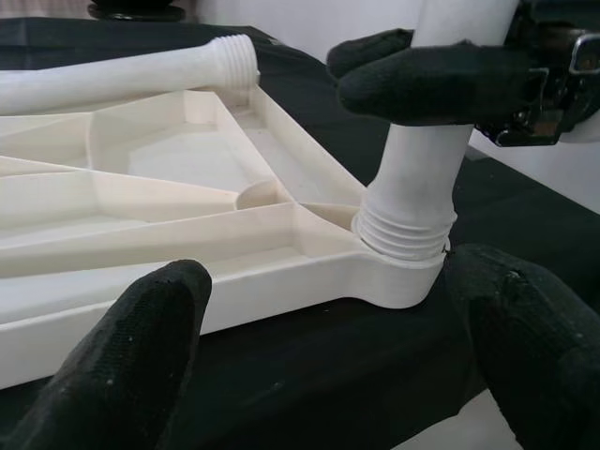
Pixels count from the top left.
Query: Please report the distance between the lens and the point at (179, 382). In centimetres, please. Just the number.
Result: 7.6
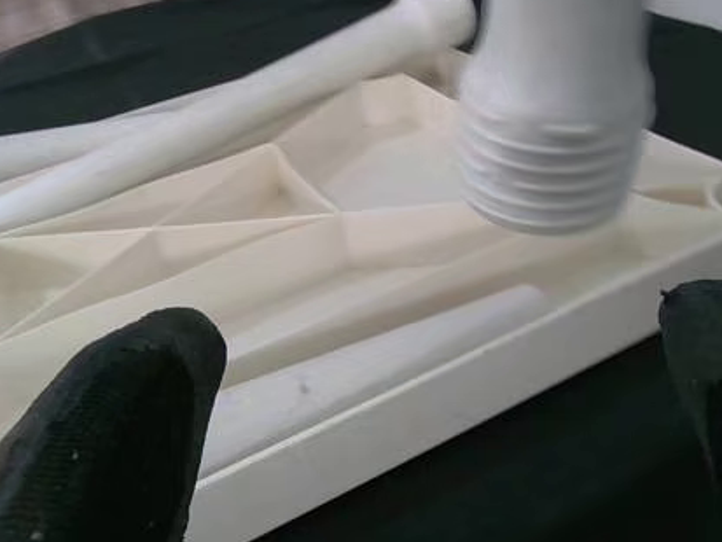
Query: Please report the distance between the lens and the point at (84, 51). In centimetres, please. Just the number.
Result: 75.0
